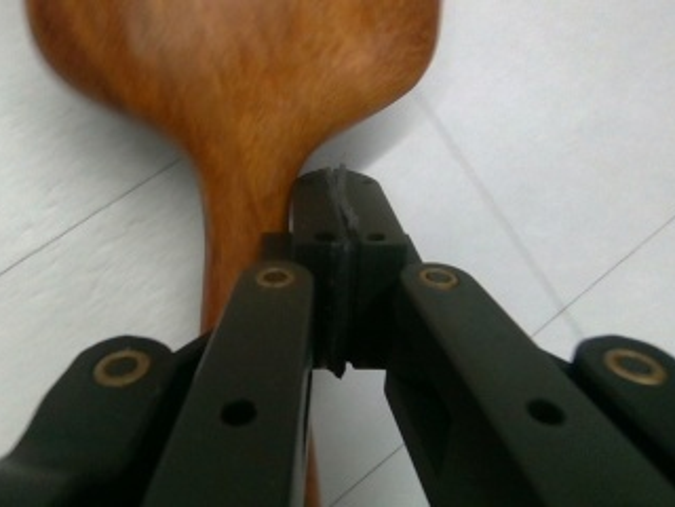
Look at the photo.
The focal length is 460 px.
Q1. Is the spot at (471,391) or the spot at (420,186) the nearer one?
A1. the spot at (471,391)

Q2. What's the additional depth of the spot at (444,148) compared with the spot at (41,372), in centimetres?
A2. approximately 2.7 centimeters

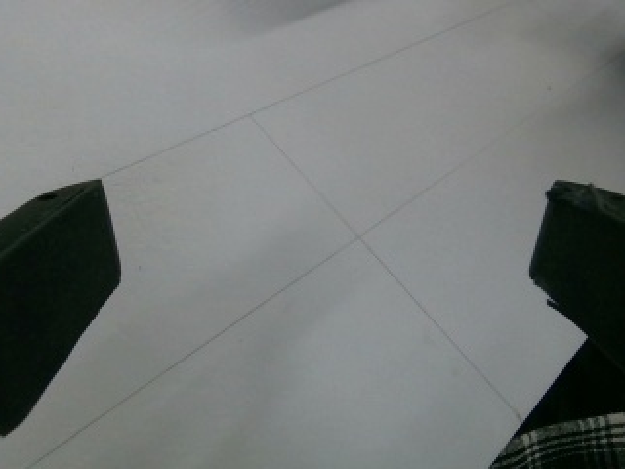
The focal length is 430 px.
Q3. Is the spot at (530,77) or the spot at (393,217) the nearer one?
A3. the spot at (393,217)

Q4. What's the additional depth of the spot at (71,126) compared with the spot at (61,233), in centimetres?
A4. approximately 13.6 centimeters

